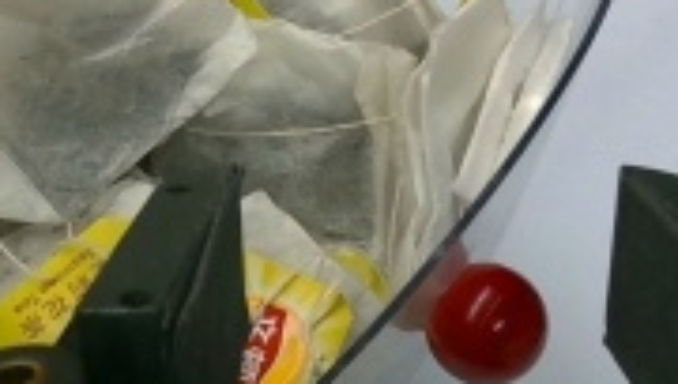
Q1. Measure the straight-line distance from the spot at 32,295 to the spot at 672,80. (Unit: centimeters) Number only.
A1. 26.5

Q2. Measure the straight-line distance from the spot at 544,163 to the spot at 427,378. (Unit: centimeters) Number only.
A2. 9.2

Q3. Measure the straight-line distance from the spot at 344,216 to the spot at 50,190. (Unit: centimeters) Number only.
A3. 4.6

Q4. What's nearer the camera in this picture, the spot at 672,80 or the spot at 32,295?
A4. spot at 32,295

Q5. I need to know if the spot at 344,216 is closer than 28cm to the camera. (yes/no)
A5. Yes.

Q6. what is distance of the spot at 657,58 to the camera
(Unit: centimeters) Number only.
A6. 31.6

